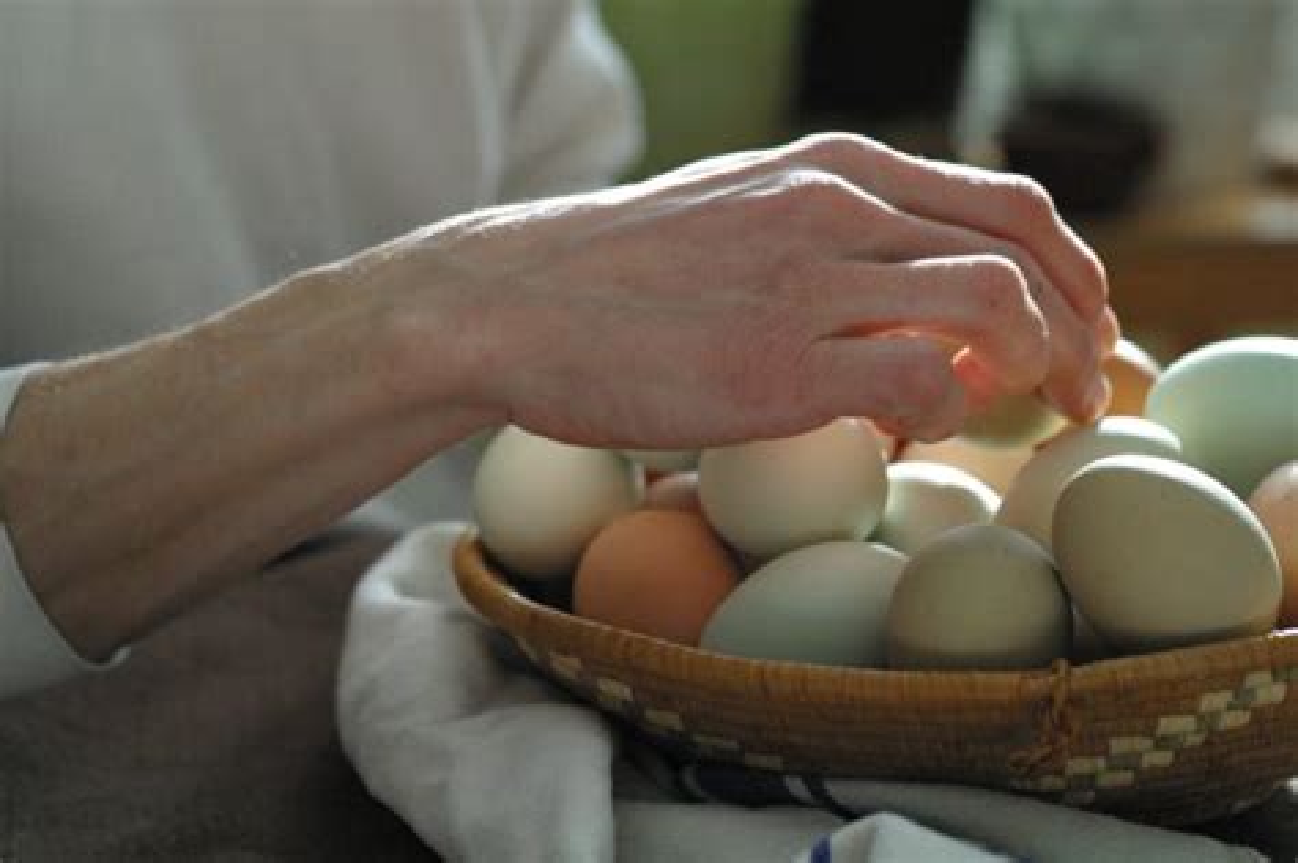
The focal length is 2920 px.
Determine the distance from the pale green egg at (x=811, y=606) to the brown egg at (x=655, y=576).
Options: 1.9 inches | 4.8 inches | 3.0 inches | 7.5 inches
1.9 inches
Determine the distance from the white egg at (x=1162, y=554) to the spot at (x=113, y=489).
Options: 10.5 inches | 35.7 inches | 19.4 inches | 65.8 inches
10.5 inches
Determine the distance from the spot at (x=584, y=535) to the spot at (x=948, y=204).
Options: 2.4 inches | 5.1 inches
5.1 inches
